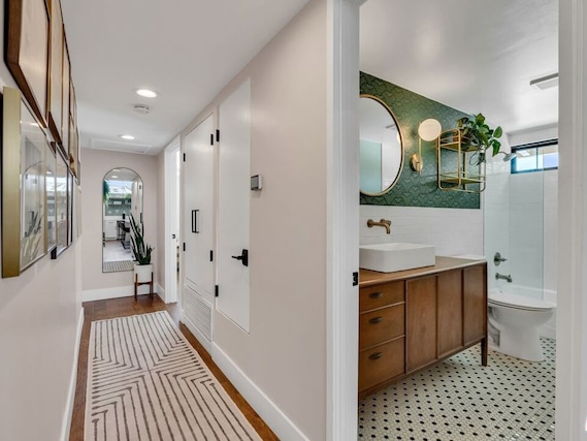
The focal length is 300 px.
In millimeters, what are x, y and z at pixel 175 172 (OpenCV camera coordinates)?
(-1673, -679, 4380)

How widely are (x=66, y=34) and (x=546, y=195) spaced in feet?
15.1

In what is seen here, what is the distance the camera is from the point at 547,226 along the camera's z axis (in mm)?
3311

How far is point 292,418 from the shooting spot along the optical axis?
5.20 feet

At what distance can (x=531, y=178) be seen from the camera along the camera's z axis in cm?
340

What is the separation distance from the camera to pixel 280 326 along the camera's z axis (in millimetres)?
1707

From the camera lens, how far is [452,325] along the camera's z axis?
2186 mm

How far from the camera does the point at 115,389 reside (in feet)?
7.26

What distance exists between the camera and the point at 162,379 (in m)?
2.35

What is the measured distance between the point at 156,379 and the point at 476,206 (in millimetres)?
3583

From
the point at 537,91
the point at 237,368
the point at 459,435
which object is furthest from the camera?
the point at 537,91

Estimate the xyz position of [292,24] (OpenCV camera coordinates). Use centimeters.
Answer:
(0, -104, 160)

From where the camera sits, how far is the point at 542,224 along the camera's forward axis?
332 centimetres

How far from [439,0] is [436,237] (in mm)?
2026

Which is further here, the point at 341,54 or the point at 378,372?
the point at 378,372

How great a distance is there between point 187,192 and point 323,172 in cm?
240

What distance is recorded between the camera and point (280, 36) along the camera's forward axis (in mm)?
1714

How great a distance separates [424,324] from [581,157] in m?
1.63

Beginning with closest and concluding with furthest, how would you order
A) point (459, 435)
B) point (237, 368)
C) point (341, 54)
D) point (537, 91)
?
point (341, 54) < point (459, 435) < point (237, 368) < point (537, 91)

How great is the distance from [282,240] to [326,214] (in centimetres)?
43

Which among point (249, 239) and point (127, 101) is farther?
point (127, 101)

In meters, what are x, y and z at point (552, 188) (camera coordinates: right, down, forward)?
(2.99, -0.37, 3.36)
